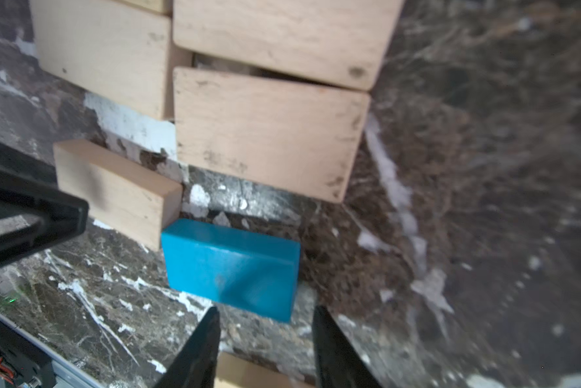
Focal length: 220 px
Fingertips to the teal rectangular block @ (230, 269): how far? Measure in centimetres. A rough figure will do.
Approximately 3 cm
